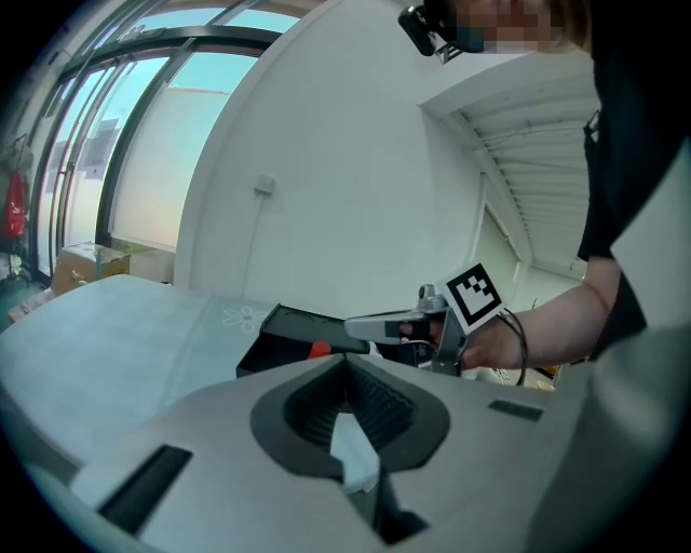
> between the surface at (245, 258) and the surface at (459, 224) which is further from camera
The farther one is the surface at (459, 224).
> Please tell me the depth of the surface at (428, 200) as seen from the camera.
Looks like 112.6 cm.
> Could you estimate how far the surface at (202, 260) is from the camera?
65.5 cm.
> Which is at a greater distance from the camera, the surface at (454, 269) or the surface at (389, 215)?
That's the surface at (454, 269).
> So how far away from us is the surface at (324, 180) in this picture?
It's about 81.6 cm away.
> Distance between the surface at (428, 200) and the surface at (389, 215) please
Around 41.6 cm.
